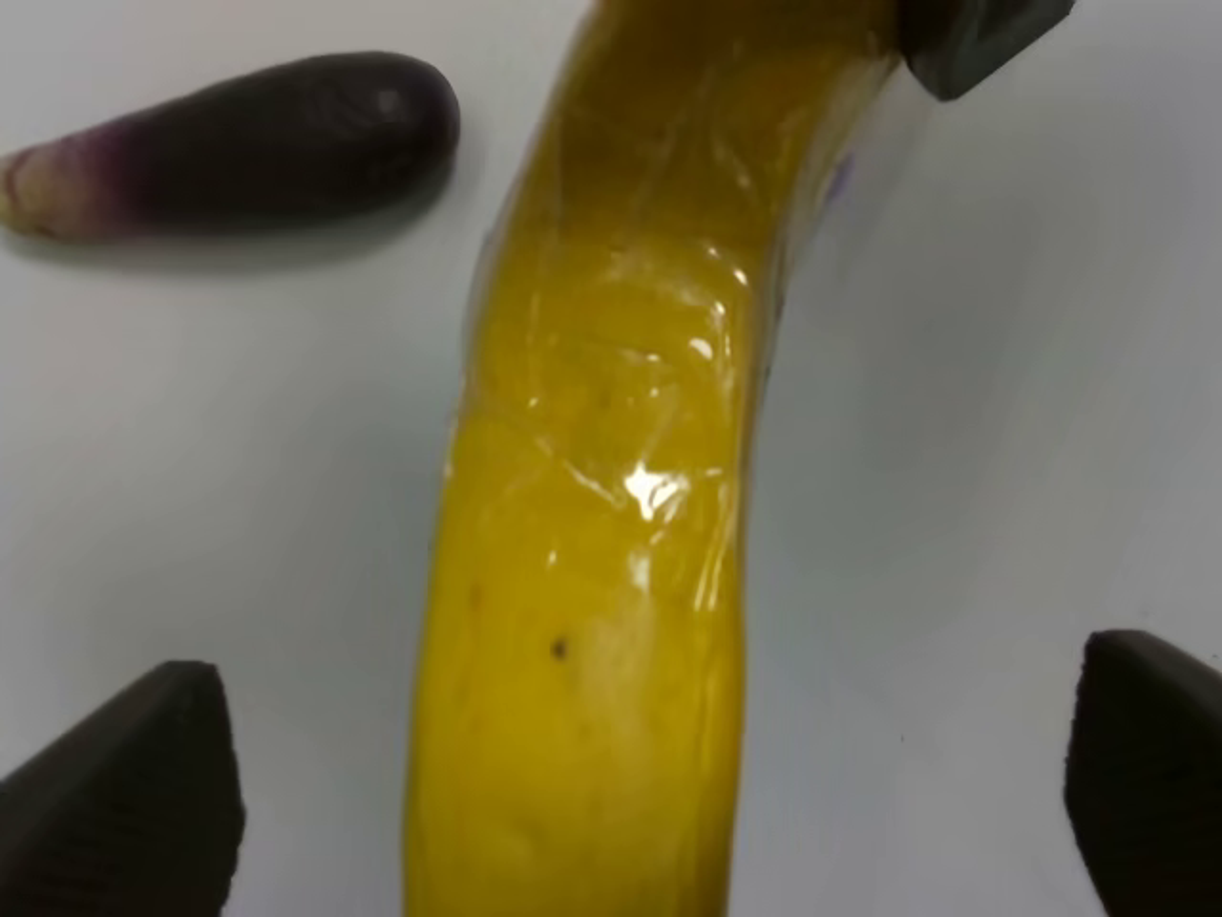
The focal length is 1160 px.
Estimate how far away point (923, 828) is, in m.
0.322
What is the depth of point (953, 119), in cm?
32.0
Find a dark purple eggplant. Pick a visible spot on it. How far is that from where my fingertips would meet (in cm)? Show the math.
Where the fingertips would meet: pixel (652, 731), depth ≈ 12.0 cm
Dark purple eggplant: pixel (251, 144), depth ≈ 30.9 cm
Ahead = object depth - fingertip depth = 30.9 - 12.0 = 18.9 cm
Right of the fingertips ≈ -10.0 cm
Down from the fingertips ≈ -11.1 cm
Distance = sqrt(ahead^2 + right^2 + down^2) = sqrt(18.9^2 + (-10.0)^2 + (-11.1)^2) = 24.1 cm
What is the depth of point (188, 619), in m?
0.359
